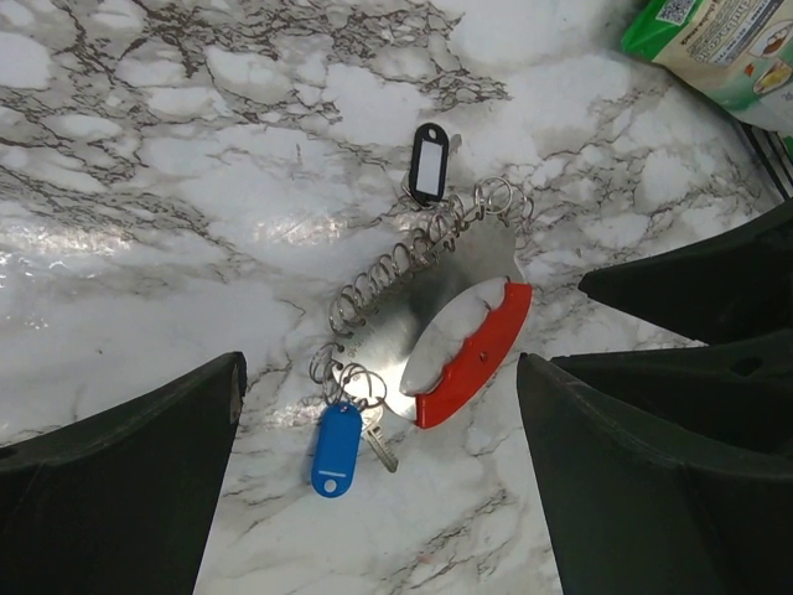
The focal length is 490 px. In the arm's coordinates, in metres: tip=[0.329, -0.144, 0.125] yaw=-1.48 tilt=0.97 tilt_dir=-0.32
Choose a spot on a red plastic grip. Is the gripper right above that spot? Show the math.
Red plastic grip: at (483, 352)
Where the gripper would land: (277, 338)
Offset right in the picture ≈ 0.129 m
Offset up in the picture ≈ -0.015 m
Picture right, in the arm's axes = (cos(yaw), sin(yaw)) = (cos(-1.48), sin(-1.48)) = (0.091, -0.996)
Picture up, in the arm's axes = (-sin(yaw), cos(yaw)) = (0.996, 0.091)
Move = offset right × picture right + offset up × picture up = 0.129 × (0.091, -0.996) + (-0.015) × (0.996, 0.091) = (-0.003, -0.130) m
New position = tip + move = (0.329, -0.144) + (-0.003, -0.130) = (0.326, -0.274) m
Distance to move = √((-0.003)² + (-0.130)²) = 0.130 m
Lined up (within 0.02 m)? 0.130 ≥ 0.02, so no
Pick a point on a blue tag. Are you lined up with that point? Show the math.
Blue tag: at (335, 458)
Where the gripper would land: (277, 338)
Offset right in the picture ≈ 0.027 m
Offset up in the picture ≈ -0.064 m
Picture right, in the arm's axes = (cos(yaw), sin(yaw)) = (cos(-1.48), sin(-1.48)) = (0.091, -0.996)
Picture up, in the arm's axes = (-sin(yaw), cos(yaw)) = (0.996, 0.091)
Move = offset right × picture right + offset up × picture up = 0.027 × (0.091, -0.996) + (-0.064) × (0.996, 0.091) = (-0.061, -0.033) m
New position = tip + move = (0.329, -0.144) + (-0.061, -0.033) = (0.268, -0.177) m
Distance to move = √((-0.061)² + (-0.033)²) = 0.069 m
Lined up (within 0.02 m)? 0.069 ≥ 0.02, so no
